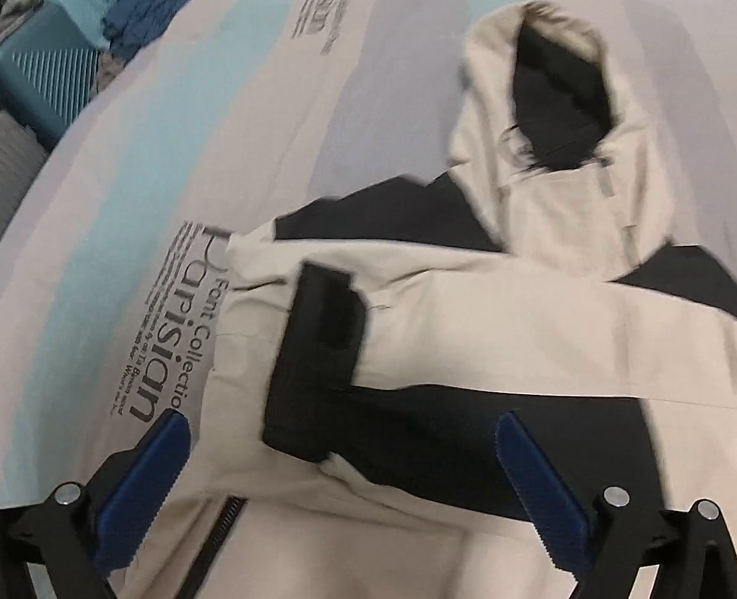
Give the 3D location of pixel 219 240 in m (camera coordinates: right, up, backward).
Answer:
(-0.138, 0.056, -0.335)

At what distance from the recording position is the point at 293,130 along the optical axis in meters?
0.388

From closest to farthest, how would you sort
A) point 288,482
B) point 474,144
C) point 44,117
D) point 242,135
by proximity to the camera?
point 288,482
point 474,144
point 242,135
point 44,117

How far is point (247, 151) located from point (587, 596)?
0.438m

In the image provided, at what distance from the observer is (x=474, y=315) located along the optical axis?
0.238 metres

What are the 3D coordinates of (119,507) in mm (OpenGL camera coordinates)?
(-53, -45, -61)

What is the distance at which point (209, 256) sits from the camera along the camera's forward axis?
327mm

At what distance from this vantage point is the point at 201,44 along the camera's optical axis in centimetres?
51.1

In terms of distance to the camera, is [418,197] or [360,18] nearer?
[418,197]

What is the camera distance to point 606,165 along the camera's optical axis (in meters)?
0.272

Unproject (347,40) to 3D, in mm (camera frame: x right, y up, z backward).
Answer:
(-25, 365, -451)

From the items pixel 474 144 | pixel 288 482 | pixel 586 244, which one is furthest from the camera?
pixel 474 144

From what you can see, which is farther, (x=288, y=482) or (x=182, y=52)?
(x=182, y=52)

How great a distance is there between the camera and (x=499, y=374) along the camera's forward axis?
21.7 centimetres

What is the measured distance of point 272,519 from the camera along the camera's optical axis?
21.7 cm

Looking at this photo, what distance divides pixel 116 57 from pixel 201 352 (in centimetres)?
76.2

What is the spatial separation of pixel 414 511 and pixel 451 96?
40.0 cm

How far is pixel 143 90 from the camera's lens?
490 mm

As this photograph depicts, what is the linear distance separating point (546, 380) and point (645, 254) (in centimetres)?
15.5

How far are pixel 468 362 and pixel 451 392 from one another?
0.024 meters

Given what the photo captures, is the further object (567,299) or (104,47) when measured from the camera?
(104,47)

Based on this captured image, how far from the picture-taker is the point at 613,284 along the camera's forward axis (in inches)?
8.99

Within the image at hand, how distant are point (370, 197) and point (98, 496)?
26.8cm
